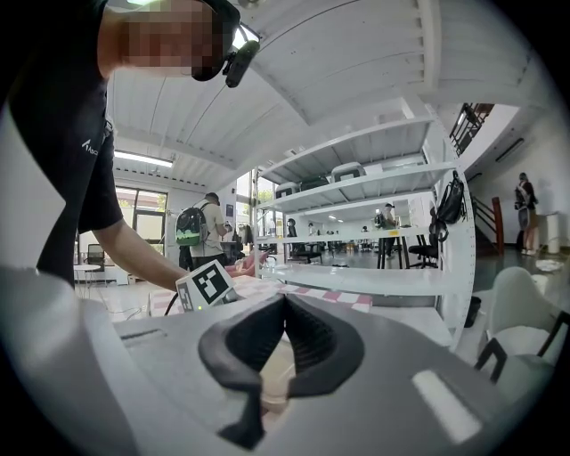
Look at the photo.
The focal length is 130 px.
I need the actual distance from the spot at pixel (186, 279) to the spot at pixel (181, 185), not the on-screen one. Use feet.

15.5

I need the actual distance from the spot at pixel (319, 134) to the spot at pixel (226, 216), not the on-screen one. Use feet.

13.5

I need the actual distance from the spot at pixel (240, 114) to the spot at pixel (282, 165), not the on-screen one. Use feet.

4.2

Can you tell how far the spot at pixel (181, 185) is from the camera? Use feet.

11.3

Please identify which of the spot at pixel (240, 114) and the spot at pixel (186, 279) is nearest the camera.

spot at pixel (186, 279)

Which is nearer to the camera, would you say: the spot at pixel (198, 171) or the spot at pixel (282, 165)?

spot at pixel (282, 165)

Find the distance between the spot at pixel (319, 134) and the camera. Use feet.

6.3

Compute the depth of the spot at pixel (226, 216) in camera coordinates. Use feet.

15.5

